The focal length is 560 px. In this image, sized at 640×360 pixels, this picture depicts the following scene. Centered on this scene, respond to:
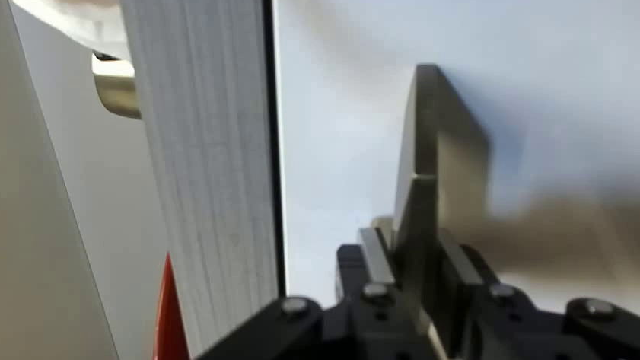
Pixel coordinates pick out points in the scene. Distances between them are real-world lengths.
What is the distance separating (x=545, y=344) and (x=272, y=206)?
0.313 feet

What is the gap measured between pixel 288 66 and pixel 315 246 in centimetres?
6.2

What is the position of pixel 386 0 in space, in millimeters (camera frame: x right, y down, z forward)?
(16, -44, 140)

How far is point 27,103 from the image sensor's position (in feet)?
2.82

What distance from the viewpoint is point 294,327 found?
0.11m

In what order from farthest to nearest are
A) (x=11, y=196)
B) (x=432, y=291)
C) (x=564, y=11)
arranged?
(x=11, y=196)
(x=432, y=291)
(x=564, y=11)

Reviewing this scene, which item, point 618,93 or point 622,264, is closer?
point 618,93

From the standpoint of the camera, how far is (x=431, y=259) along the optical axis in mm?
150

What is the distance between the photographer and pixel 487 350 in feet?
0.40

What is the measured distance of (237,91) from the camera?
156 millimetres

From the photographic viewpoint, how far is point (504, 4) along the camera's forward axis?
0.14m

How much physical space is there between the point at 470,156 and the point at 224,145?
7.1 centimetres

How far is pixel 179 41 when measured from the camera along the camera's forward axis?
5.88 inches

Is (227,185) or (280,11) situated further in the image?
(227,185)

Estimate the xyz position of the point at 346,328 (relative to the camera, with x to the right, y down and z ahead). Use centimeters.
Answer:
(0.6, 3.3, 12.2)

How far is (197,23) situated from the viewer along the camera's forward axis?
0.15 meters

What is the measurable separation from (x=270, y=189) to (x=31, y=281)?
880 mm

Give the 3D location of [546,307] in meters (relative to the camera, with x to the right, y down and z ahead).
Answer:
(0.073, 0.041, 0.180)

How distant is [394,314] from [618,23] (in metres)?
0.09

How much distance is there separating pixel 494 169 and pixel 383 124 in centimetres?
3.4

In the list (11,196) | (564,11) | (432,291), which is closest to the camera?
(564,11)

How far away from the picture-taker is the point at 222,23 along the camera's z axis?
5.74 inches
